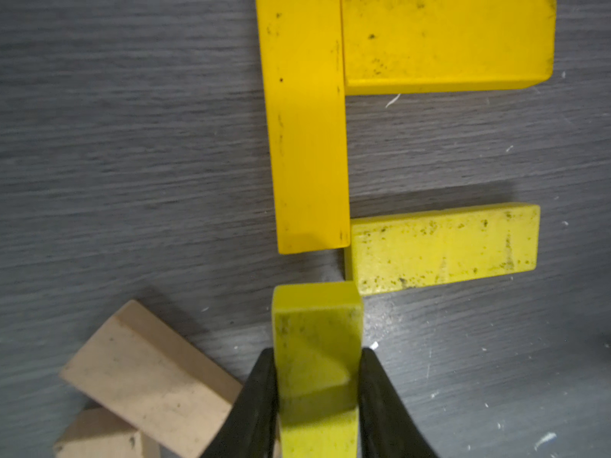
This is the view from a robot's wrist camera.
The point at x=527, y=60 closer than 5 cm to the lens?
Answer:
No
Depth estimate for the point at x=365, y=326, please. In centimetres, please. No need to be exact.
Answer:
~13 cm
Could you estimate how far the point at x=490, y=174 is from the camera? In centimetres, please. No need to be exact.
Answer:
~12 cm
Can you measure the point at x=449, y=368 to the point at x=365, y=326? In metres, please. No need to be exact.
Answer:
~0.05 m
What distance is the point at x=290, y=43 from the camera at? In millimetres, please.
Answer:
~87 mm
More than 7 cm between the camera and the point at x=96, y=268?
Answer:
Yes
